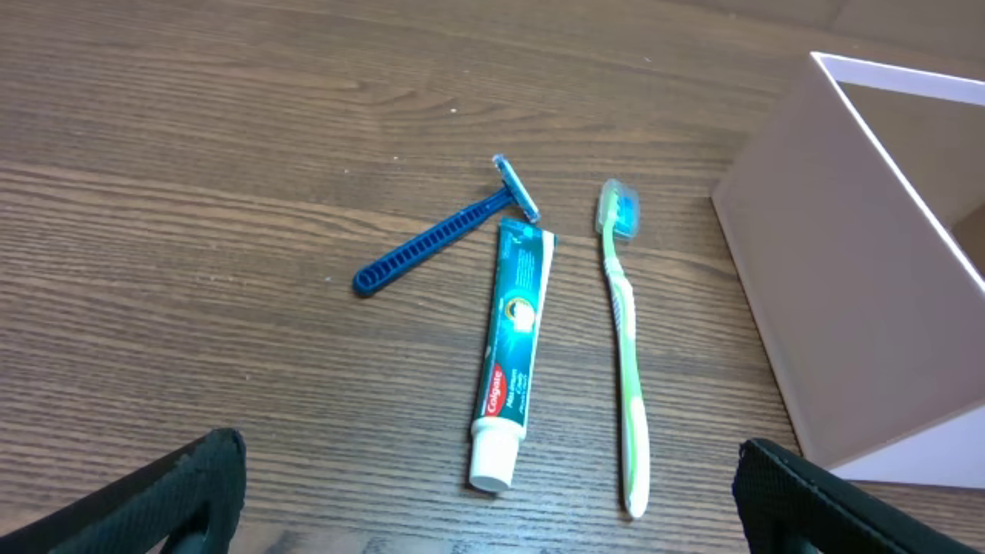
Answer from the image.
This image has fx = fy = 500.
If the blue razor @ [408, 254] were pulled directly toward the green toothbrush @ [617, 222], would it move to the left or right in the image?
A: right B: left
A

After the blue razor @ [408, 254] and the green toothbrush @ [617, 222] trade places, the blue razor @ [408, 254] ends up on which side of where it started in the image, right or left?
A: left B: right
B

